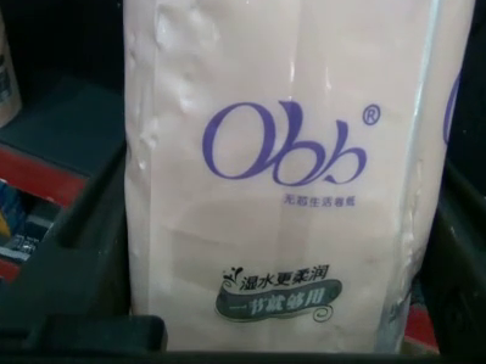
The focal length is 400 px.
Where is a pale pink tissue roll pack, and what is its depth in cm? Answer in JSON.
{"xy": [296, 23], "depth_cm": 6.6}
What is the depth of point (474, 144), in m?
0.602
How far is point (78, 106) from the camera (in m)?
0.490
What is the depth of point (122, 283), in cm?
8.4
